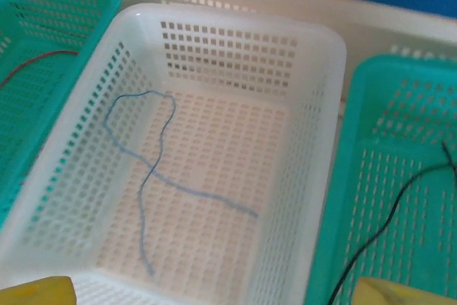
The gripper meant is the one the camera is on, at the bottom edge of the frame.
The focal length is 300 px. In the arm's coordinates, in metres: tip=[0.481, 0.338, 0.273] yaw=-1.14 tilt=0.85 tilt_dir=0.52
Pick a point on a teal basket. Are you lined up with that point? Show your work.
Teal basket: pixel (401, 111)
Where the gripper would land if lowered vertically: (233, 302)
Gap right in the image: about 0.187 m
Gap up in the image: about 0.195 m
Image right, in the arm's axes = (cos(yaw), sin(yaw)) = (cos(-1.14), sin(-1.14)) = (0.418, -0.909)
Image up, in the arm's axes = (-sin(yaw), cos(yaw)) = (0.909, 0.418)
Move = gap right * image right + gap up * image up = 0.187 * (0.418, -0.909) + 0.195 * (0.909, 0.418) = (0.255, -0.088) m
Target = tip + move = (0.481, 0.338) + (0.255, -0.088) = (0.736, 0.250) m
Length of the move = sqrt(0.255^2 + (-0.088)^2) = 0.270 m
Lined up (within 0.02 m)? 0.270 >= 0.02, so no
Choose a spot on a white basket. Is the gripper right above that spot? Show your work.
White basket: pixel (253, 81)
Where the gripper would land if lowered vertically: (233, 302)
Gap right in the image: about 0.031 m
Gap up in the image: about 0.270 m
Image right, in the arm's axes = (cos(yaw), sin(yaw)) = (cos(-1.14), sin(-1.14)) = (0.418, -0.909)
Image up, in the arm's axes = (-sin(yaw), cos(yaw)) = (0.909, 0.418)
Move = gap right * image right + gap up * image up = 0.031 * (0.418, -0.909) + 0.270 * (0.909, 0.418) = (0.258, 0.085) m
Target = tip + move = (0.481, 0.338) + (0.258, 0.085) = (0.739, 0.423) m
Length of the move = sqrt(0.258^2 + 0.085^2) = 0.272 m
Lined up (within 0.02 m)? 0.272 >= 0.02, so no
